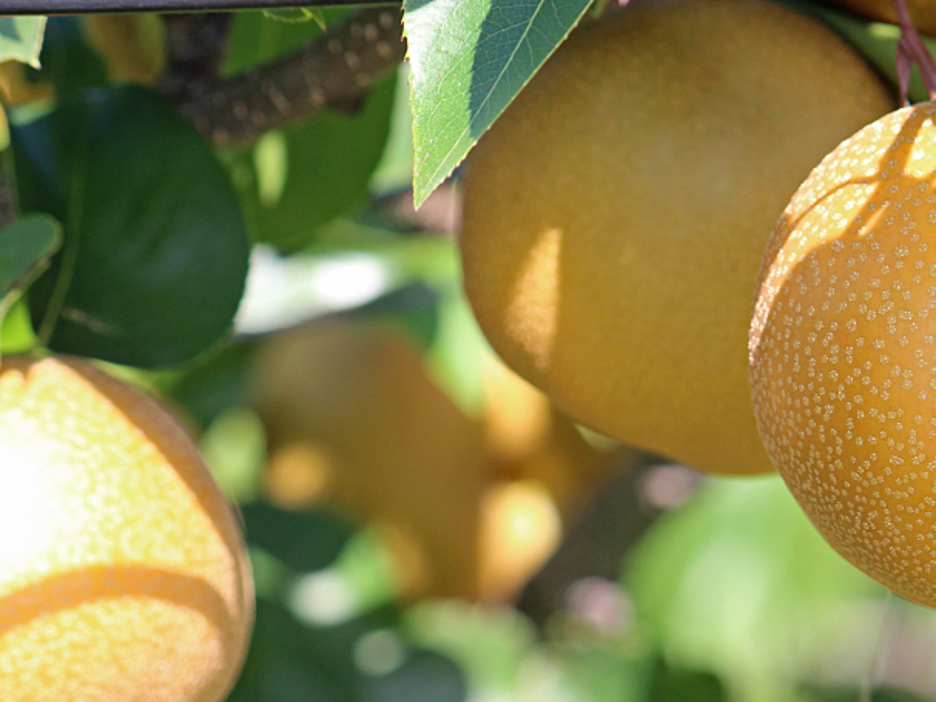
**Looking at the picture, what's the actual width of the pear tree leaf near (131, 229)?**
58 millimeters

